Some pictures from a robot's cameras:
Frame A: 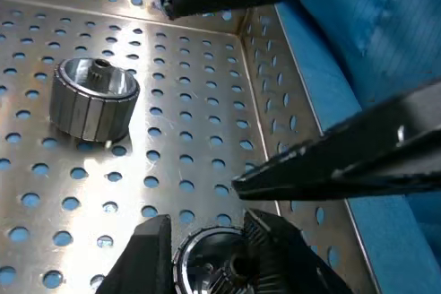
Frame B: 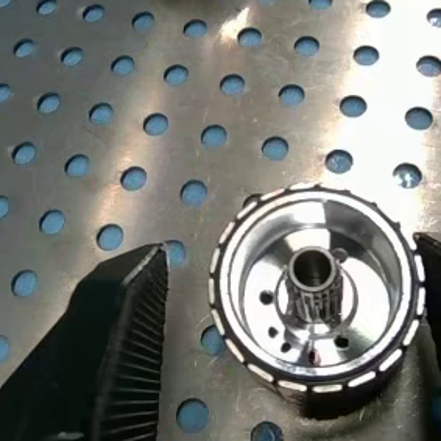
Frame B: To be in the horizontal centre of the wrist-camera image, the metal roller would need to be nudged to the left.
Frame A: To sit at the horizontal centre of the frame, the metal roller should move right.
